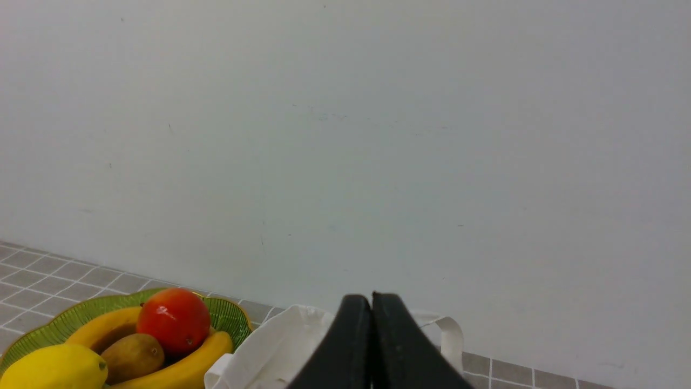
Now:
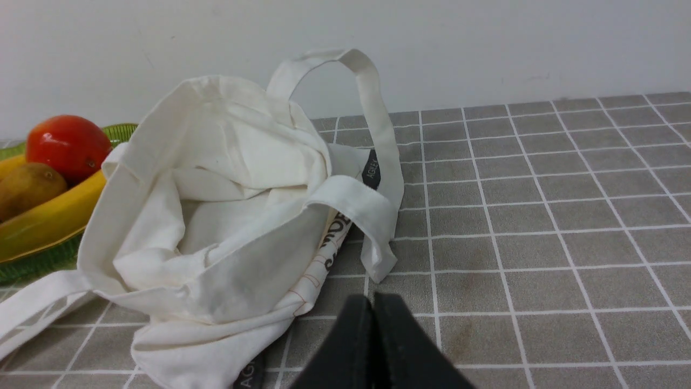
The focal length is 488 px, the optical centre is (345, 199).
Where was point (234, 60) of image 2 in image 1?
[333, 269]
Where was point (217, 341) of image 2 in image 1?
out of view
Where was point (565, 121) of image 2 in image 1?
out of view
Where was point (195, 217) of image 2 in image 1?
out of view
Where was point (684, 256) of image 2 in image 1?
out of view
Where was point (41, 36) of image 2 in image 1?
[182, 209]
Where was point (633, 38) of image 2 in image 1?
out of view
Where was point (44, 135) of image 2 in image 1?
[160, 307]
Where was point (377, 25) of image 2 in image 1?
[467, 279]
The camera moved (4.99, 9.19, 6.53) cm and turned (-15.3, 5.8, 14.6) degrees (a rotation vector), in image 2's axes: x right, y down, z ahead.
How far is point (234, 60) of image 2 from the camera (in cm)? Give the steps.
Same point in image 1: (333, 269)
Lens distortion: small
Corrected for the turn = (333, 269) rotated by (15.3, -5.8, -14.6) degrees = (285, 146)
Parallax in y = 146 - 60 = 86 px
Pixels from centre = 146 - 199 = -53 px
Depth = (focal length × move down - pixels from centre × move ahead) / parallax = (488 × 9.19 - (-53) × 6.53) / 86 = (4484.72 - (-346.09)) / 86 = 4830.81 / 86 = 56.2 cm
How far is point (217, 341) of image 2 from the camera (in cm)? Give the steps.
Same point in image 1: out of view, so can't triangulate
Depth ≈ 28.5 cm
